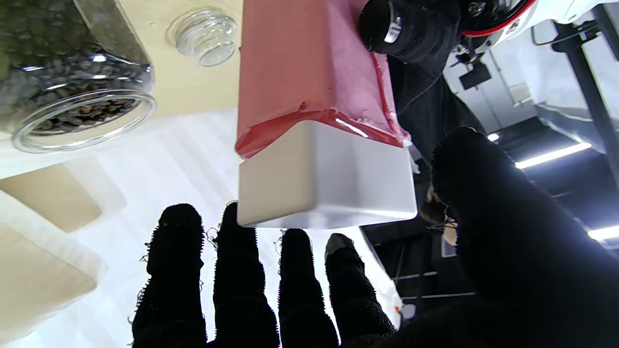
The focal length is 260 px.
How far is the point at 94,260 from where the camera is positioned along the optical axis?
1.385 feet

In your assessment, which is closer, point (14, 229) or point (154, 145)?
point (14, 229)

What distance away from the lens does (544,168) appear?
3.142 metres

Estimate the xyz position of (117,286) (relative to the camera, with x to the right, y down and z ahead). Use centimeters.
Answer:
(-30.6, 18.5, 42.9)

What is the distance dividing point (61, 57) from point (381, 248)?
4698 millimetres

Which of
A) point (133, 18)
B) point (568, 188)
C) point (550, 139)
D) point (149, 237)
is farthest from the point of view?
point (550, 139)

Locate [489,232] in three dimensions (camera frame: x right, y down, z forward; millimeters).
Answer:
(40, 13, 58)

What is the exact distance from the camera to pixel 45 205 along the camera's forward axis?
41.1 centimetres

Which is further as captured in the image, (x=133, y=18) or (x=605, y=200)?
(x=605, y=200)

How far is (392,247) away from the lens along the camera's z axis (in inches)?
168.18

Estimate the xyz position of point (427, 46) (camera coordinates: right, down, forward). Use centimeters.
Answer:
(6.7, -7.0, 14.4)

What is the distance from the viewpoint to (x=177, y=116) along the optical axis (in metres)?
0.706

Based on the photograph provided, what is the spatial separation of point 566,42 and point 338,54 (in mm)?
863

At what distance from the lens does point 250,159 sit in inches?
4.35

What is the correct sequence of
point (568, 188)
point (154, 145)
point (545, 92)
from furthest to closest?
point (568, 188) > point (545, 92) > point (154, 145)

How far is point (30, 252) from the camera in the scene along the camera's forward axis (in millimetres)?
371

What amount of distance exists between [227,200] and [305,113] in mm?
656

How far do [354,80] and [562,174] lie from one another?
4037mm

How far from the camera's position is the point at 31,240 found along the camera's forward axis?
14.84 inches

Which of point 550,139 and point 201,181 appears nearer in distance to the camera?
point 201,181

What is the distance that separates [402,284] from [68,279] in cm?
381.7

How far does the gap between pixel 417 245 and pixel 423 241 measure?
0.327ft

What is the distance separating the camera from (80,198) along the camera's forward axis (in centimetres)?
45.1
